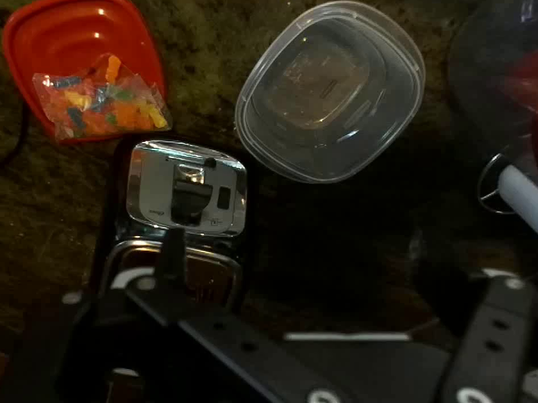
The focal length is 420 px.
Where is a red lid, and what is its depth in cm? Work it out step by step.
Location: (70, 27)
Edge pixels: (15, 79), (149, 32)
Size in the image = √((149 - 15)² + (79 - 32)²) = 142 px
Actual size ≈ 15.2 cm
Distance from the camera = focal length · actual size / size in the image = 420 · 15.2 / 142 = 45.0 cm
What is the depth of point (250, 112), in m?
0.412
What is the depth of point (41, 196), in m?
0.557
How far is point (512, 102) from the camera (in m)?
0.476
